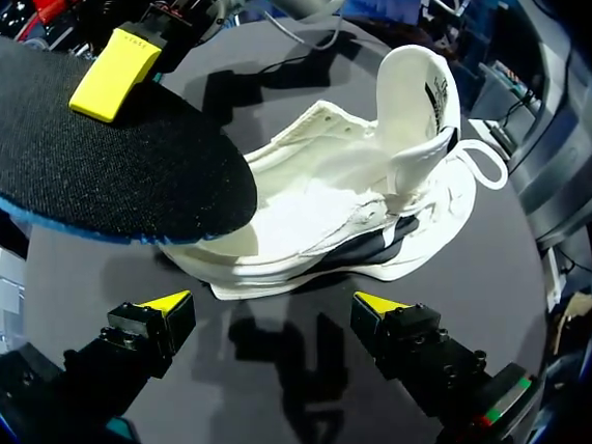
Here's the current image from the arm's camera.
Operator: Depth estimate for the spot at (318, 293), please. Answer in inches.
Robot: ~7.4 in.
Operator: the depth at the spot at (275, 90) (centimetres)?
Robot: ~31.1 cm.
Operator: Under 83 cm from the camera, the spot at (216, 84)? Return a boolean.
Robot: True
